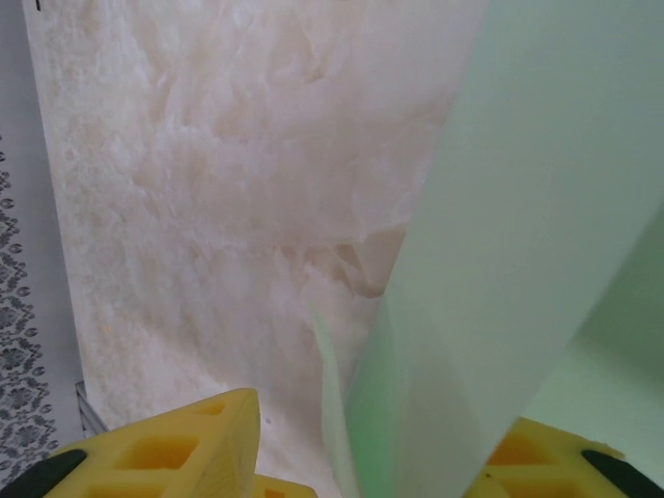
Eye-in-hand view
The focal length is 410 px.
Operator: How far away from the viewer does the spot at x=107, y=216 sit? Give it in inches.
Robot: 14.3
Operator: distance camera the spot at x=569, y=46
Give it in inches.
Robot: 3.9
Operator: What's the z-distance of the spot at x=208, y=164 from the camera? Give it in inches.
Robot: 8.8
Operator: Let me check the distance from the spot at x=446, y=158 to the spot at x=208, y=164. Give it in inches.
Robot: 5.7
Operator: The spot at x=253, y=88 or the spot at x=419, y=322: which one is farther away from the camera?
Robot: spot at x=253, y=88
